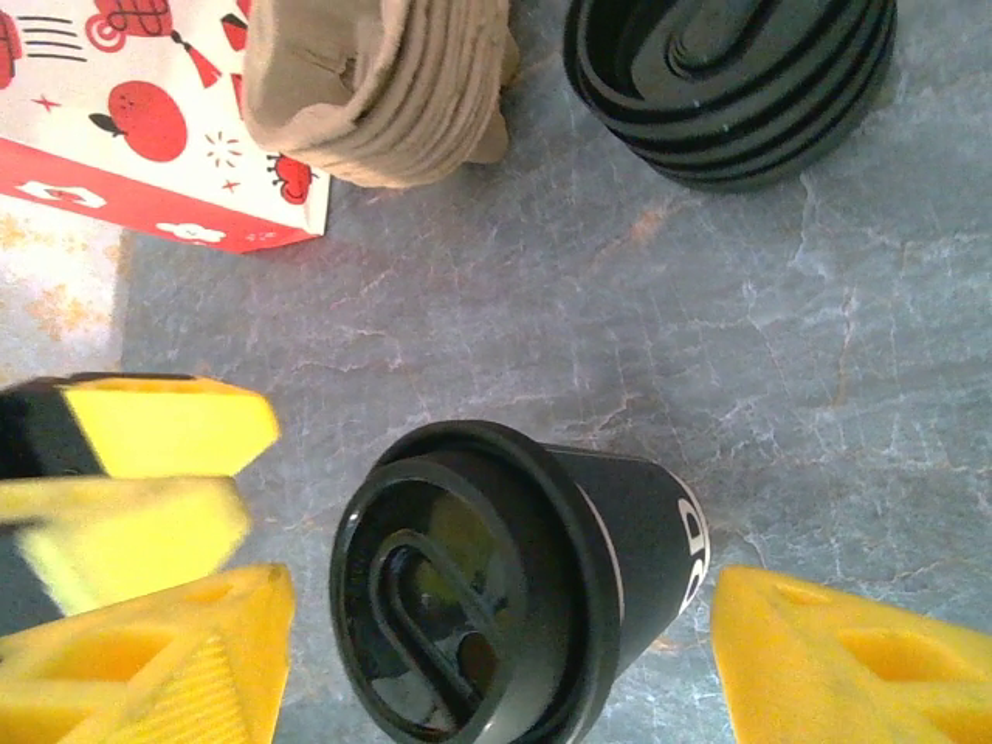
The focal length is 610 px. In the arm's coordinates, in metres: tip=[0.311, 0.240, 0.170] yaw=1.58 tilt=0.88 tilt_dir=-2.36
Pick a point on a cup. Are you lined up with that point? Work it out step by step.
Cup: pixel (507, 569)
Spot straight below the gripper: (785, 511)
Error right in the image ≈ -0.024 m
Error up in the image ≈ -0.004 m
Image right, in the arm's axes = (cos(yaw), sin(yaw)) = (cos(1.58), sin(1.58)) = (-0.009, 1.000)
Image up, in the arm's axes = (-sin(yaw), cos(yaw)) = (-1.000, -0.009)
Move = error right × image right + error up × image up = -0.024 × (-0.009, 1.000) + (-0.004) × (-1.000, -0.009) = (0.004, -0.024) m
New position = tip + move = (0.311, 0.240) + (0.004, -0.024) = (0.315, 0.216) m
Length of the move = √(0.004² + (-0.024)²) = 0.024 m
Lined up (within 0.02 m)? 0.024 ≥ 0.02, so no
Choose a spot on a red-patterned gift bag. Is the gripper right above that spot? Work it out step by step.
Red-patterned gift bag: pixel (121, 130)
Spot straight below the gripper: (785, 511)
Error right in the image ≈ -0.260 m
Error up in the image ≈ 0.176 m
Image right, in the arm's axes = (cos(yaw), sin(yaw)) = (cos(1.58), sin(1.58)) = (-0.009, 1.000)
Image up, in the arm's axes = (-sin(yaw), cos(yaw)) = (-1.000, -0.009)
Move = error right × image right + error up × image up = -0.260 × (-0.009, 1.000) + 0.176 × (-1.000, -0.009) = (-0.174, -0.262) m
New position = tip + move = (0.311, 0.240) + (-0.174, -0.262) = (0.137, -0.022) m
Length of the move = √((-0.174)² + (-0.262)²) = 0.315 m
Lined up (within 0.02 m)? 0.315 ≥ 0.02, so no
